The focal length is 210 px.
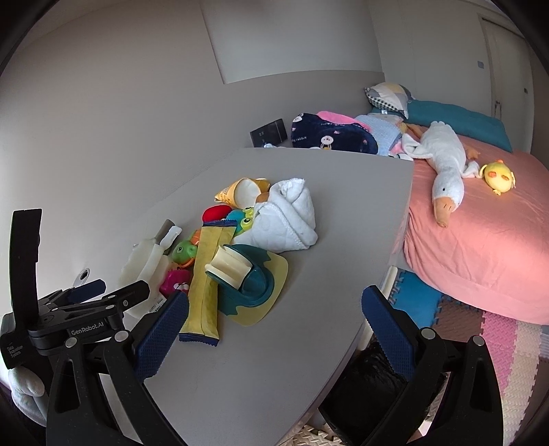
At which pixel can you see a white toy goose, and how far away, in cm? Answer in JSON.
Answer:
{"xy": [444, 168], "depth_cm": 62.9}

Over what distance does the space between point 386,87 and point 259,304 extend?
2022 mm

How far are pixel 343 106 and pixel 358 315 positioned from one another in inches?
51.18

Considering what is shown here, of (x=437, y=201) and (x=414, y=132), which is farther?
(x=414, y=132)

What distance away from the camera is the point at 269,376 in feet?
0.464

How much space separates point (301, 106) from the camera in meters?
0.791

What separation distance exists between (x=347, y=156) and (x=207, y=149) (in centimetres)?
36.7

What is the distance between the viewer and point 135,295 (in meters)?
0.145

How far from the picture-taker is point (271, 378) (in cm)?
14.0

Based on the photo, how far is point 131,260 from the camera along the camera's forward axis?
0.641 feet

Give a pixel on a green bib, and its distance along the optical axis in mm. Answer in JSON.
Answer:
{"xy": [256, 286], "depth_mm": 193}

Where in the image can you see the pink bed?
(480, 247)

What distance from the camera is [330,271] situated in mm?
209

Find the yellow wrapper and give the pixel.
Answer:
(206,278)

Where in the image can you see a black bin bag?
(371, 388)

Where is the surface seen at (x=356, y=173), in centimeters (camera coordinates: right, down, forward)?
(14.5, -10.2, 34.7)

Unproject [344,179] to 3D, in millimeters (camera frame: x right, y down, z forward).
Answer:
(119, -87, 338)

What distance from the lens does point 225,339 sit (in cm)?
17.5

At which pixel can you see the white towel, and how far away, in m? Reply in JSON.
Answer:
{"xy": [288, 218], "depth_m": 0.221}

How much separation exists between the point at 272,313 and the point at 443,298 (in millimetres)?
1047

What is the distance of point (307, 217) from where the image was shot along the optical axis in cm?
23.0

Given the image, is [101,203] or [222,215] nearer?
[222,215]
